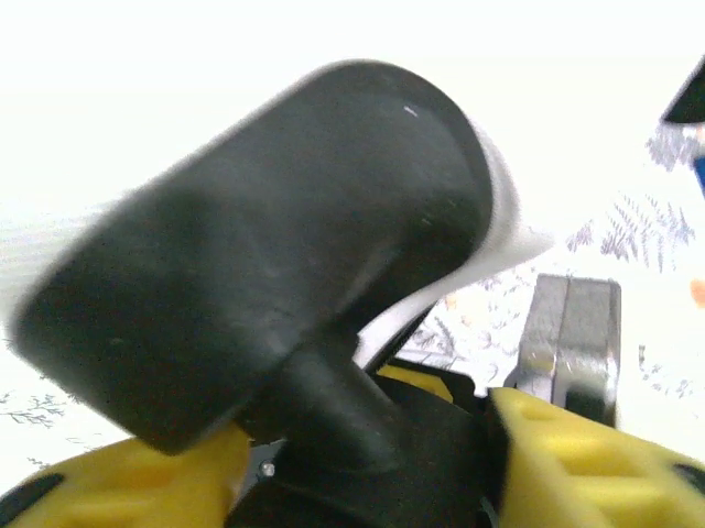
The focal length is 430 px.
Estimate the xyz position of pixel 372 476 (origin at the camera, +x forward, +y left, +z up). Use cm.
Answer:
(7.1, -0.3, -3.5)

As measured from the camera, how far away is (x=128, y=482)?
0.062 meters

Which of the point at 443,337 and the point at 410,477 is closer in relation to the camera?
the point at 410,477

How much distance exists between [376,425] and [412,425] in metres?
0.011

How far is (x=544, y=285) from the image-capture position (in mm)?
128

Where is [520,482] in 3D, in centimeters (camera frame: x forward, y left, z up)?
(5.9, -2.3, -3.0)

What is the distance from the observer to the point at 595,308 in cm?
11.5

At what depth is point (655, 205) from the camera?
1.459 feet

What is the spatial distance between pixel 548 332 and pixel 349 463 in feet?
0.217

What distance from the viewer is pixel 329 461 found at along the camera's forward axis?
7.1 cm

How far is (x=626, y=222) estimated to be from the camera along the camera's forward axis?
1.374 ft

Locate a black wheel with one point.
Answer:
(255, 243)

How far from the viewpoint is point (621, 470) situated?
6.3 centimetres

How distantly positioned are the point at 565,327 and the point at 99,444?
0.221 m

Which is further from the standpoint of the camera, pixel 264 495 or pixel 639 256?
pixel 639 256

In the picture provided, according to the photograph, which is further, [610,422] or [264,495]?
[610,422]

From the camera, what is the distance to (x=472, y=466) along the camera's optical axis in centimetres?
7.7

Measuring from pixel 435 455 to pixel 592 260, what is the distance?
36.7cm
